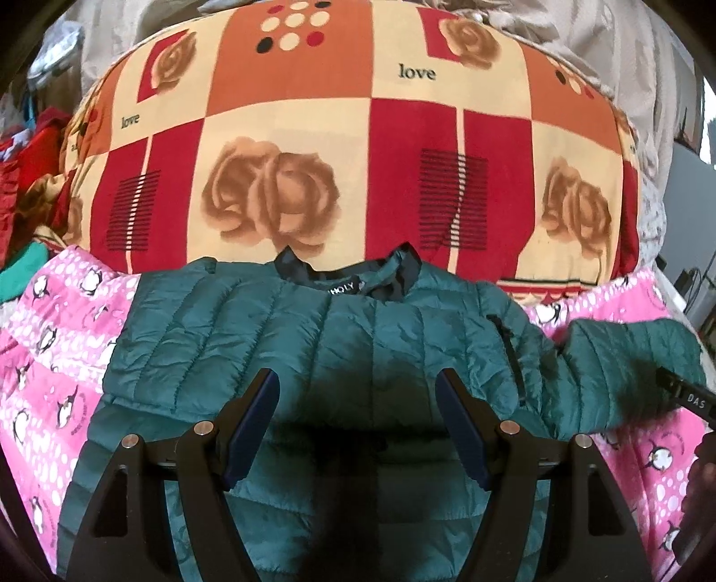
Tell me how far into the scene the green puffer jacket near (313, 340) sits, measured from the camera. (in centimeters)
approximately 22.5 cm
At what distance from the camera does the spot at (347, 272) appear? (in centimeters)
approximately 34.5 cm
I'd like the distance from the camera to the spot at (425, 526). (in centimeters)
approximately 13.4 cm
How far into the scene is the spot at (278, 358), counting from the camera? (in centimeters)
approximately 20.3 cm
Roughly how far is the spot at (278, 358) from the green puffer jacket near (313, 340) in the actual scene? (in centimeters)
approximately 3.5 cm
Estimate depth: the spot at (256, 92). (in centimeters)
approximately 29.8 cm
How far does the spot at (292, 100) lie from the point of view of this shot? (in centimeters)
approximately 30.4 cm
